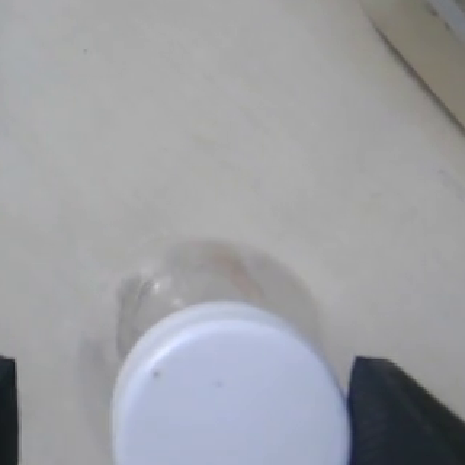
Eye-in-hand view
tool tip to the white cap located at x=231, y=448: 1 centimetre.
